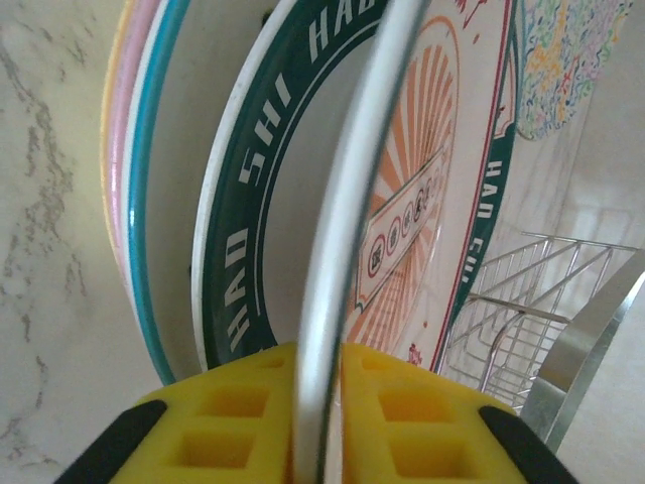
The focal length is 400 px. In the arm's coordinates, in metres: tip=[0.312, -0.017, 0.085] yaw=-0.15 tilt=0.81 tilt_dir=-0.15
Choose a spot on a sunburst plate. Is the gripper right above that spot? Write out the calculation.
Sunburst plate: at (423, 202)
Spot straight below the gripper: (270, 323)
Offset right in the image ~ 0.082 m
Offset up in the image ~ 0.009 m
Image right, in the arm's axes = (cos(yaw), sin(yaw)) = (cos(-0.15), sin(-0.15)) = (0.989, -0.149)
Image up, in the arm's axes = (-sin(yaw), cos(yaw)) = (0.149, 0.989)
Move = offset right * image right + offset up * image up = 0.082 * (0.989, -0.149) + 0.009 * (0.149, 0.989) = (0.082, -0.003) m
New position = tip + move = (0.312, -0.017) + (0.082, -0.003) = (0.394, -0.020) m
Distance to move = sqrt(0.082**2 + (-0.003)**2) = 0.082 m
Lined up (within 0.02 m)? 0.082 >= 0.02, so no
